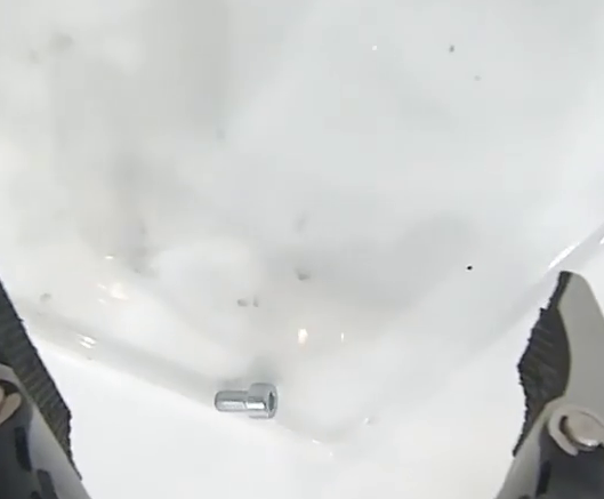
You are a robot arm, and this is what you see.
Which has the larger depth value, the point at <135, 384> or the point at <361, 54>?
point at <135, 384>
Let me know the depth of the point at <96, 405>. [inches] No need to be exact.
8
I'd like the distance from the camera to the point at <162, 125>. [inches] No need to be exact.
6
